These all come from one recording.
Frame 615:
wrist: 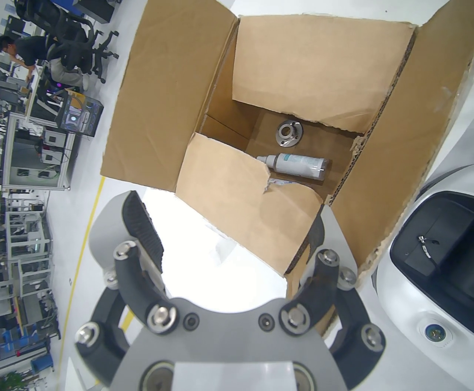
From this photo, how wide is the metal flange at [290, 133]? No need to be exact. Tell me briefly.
Close to 51 millimeters.
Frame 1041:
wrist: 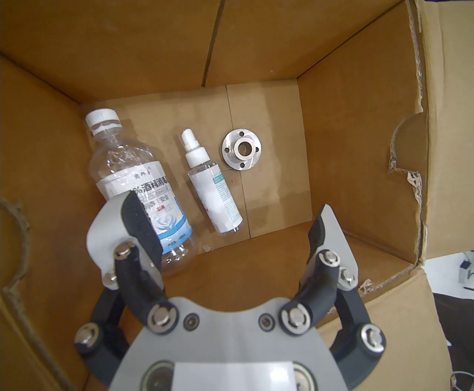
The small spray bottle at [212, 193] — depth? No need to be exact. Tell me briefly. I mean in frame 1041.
214 millimeters.
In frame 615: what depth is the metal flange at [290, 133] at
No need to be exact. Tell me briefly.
The camera is 341 millimeters from the metal flange at [290, 133].
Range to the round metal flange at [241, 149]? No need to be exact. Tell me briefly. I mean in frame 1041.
Depth: 252 millimeters.
